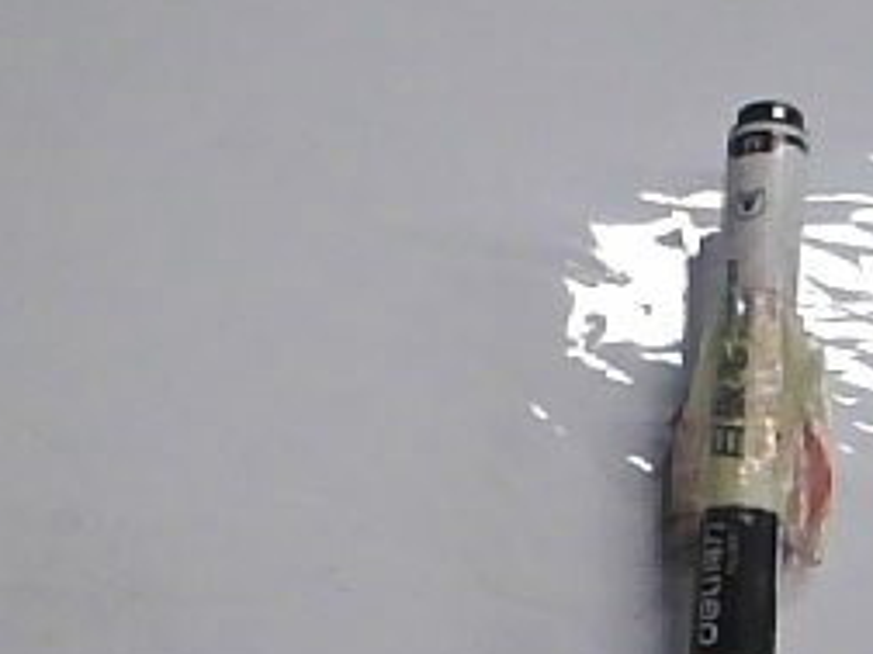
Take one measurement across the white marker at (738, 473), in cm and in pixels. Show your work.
Actual span ~ 1.6 cm
Edge pixels: (701, 471), (791, 476)
Apparent span = sqrt((791 - 701)**2 + (476 - 471)**2) = 90 px
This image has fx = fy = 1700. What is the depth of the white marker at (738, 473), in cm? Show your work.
Depth = focal length * actual span / apparent span = 1700 * 1.6 / 90 = 30.2 cm
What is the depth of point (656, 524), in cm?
32.4
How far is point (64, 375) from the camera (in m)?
0.323
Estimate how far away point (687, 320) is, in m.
0.340
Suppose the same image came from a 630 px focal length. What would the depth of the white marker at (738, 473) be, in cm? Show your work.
Depth = focal length * actual span / apparent span = 630 * 1.6 / 90 = 11.2 cm
